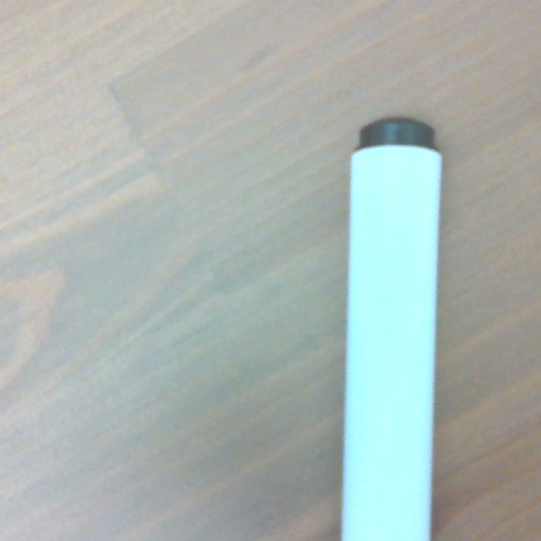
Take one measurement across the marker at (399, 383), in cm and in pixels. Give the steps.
True size ≈ 1.4 cm
Endpoints: (345, 382), (433, 385)
Size in the image = √((433 - 345)² + (385 - 382)²) = 88 px
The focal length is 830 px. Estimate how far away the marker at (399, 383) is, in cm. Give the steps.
Depth = focal length · true size / size in the image = 830 · 1.4 / 88 = 13.2 cm
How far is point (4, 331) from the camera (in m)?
0.157
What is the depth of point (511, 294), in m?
0.149
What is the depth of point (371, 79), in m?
0.153
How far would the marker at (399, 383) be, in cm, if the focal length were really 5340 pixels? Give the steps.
Depth = focal length · true size / size in the image = 5340 · 1.4 / 88 = 85.0 cm
